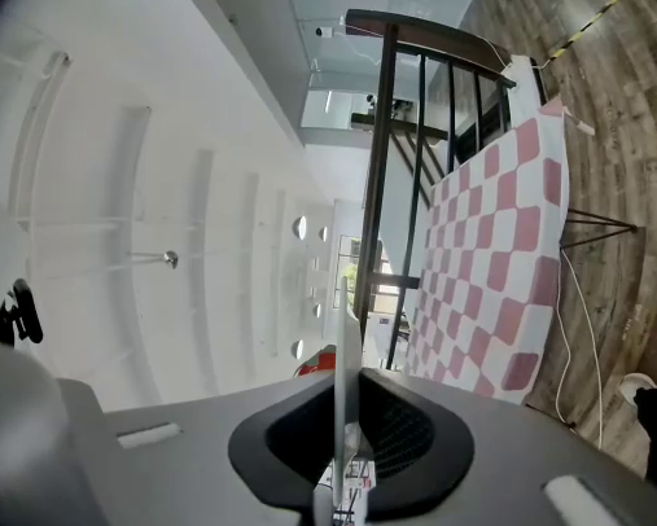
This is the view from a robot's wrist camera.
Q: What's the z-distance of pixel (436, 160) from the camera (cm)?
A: 211.3 centimeters
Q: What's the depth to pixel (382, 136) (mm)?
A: 862 millimeters
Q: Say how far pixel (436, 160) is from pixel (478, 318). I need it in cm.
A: 248.8 centimeters
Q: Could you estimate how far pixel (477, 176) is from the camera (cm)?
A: 41.9 centimeters
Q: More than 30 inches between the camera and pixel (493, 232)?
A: no
